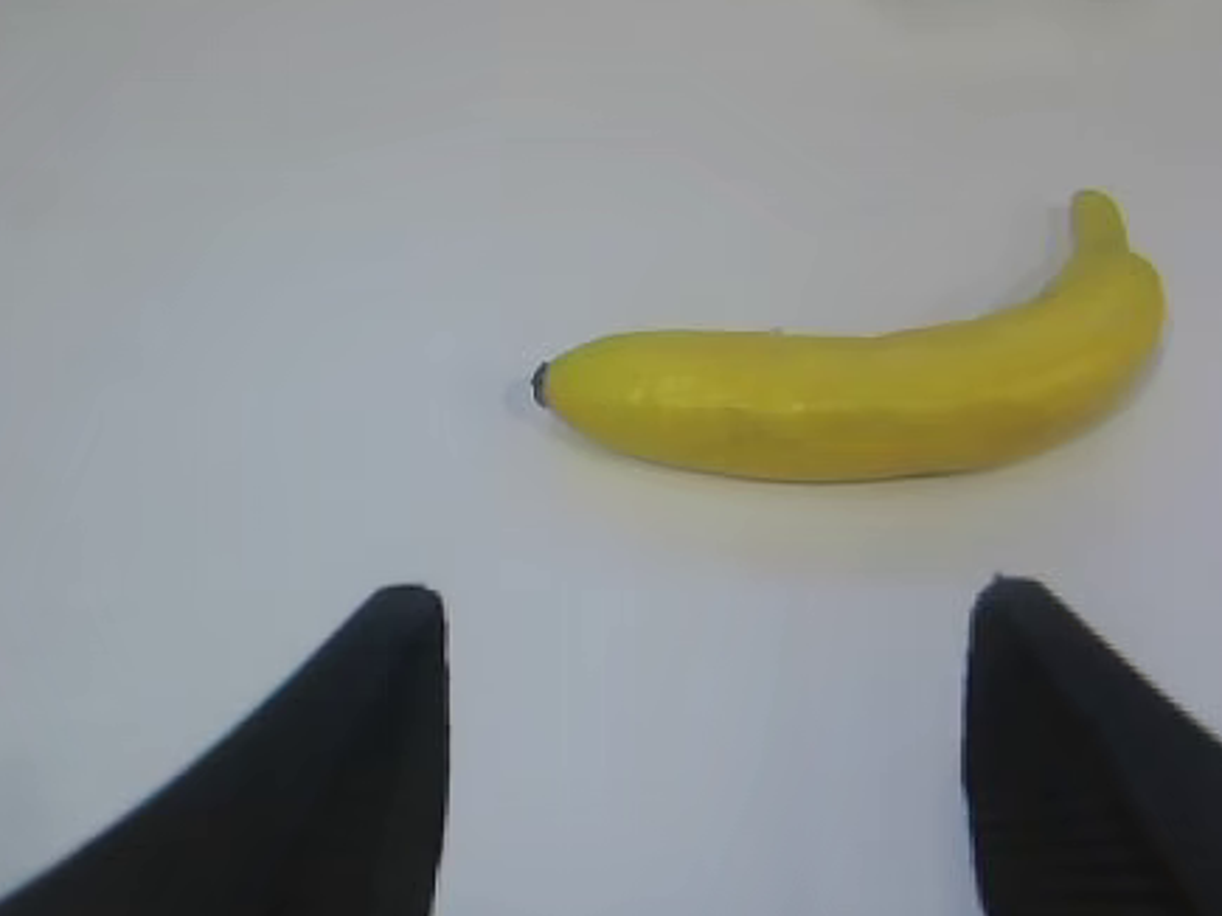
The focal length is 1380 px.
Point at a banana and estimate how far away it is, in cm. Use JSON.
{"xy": [981, 391], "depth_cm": 37.5}
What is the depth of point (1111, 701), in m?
0.095
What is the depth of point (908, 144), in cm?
48.2
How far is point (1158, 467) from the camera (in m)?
0.403
